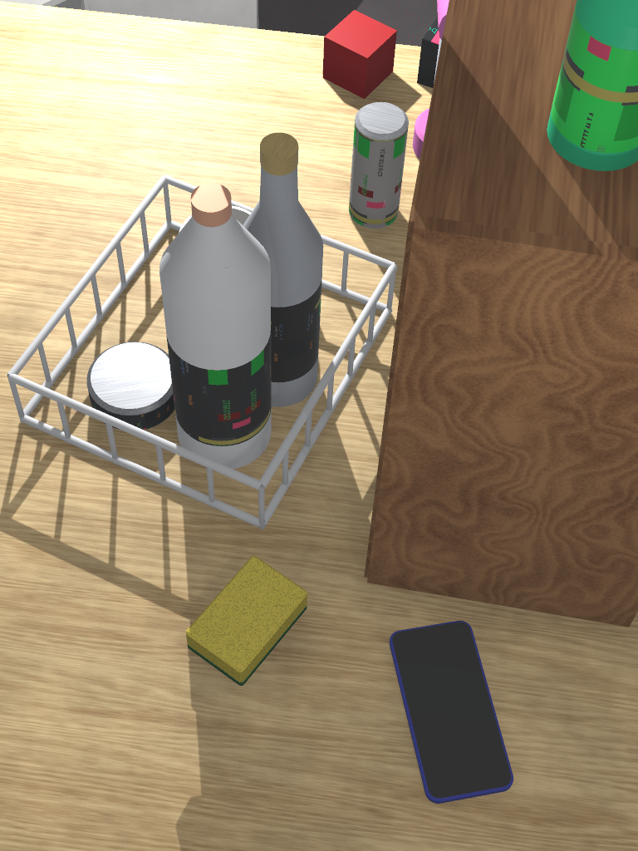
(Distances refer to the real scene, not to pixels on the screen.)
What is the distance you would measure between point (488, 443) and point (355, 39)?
689 millimetres

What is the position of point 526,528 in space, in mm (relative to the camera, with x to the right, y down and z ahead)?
(162, 81, 1005)

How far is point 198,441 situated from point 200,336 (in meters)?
0.159

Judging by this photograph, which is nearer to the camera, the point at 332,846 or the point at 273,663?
the point at 332,846

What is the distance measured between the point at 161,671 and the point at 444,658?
0.237 metres

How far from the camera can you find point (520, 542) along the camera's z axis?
102.3 cm

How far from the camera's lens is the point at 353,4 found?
9.066ft

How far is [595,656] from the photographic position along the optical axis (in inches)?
43.04

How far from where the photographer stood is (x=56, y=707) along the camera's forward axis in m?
1.054

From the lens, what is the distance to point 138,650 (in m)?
1.084

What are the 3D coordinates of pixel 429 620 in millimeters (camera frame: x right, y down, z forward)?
(95, 168, 1107)

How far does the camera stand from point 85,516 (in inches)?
45.47

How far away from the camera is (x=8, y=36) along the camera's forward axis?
1.513 m

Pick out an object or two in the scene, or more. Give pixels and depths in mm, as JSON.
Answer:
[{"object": "phone", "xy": [450, 712], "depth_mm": 1053}, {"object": "sponge", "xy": [247, 620], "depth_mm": 1069}]

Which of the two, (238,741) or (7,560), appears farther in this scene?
(7,560)

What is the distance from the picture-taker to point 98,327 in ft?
4.183

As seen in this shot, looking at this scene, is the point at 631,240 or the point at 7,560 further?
the point at 7,560

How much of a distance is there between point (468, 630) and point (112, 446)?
0.357 meters
